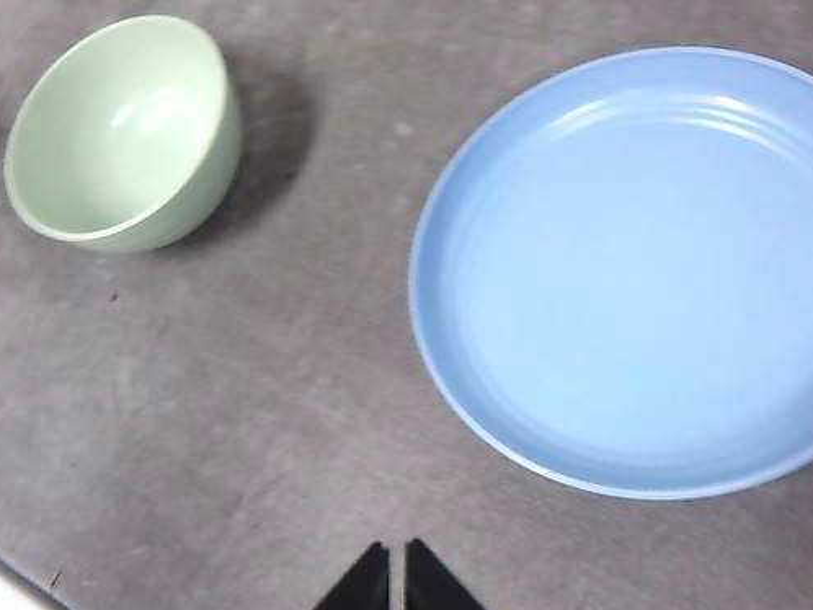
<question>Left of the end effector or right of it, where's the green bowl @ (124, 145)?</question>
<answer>Left, that's it.</answer>
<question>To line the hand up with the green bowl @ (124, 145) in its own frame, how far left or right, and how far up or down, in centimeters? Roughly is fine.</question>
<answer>Move 16 centimeters left and 5 centimeters up.</answer>
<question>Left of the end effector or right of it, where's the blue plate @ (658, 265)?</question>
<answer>Right, that's it.</answer>
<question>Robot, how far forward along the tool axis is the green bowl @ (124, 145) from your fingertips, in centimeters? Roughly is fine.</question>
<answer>About 35 centimeters, forward only.</answer>
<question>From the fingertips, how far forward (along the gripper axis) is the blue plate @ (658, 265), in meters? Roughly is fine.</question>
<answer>0.22 meters along the approach axis.</answer>
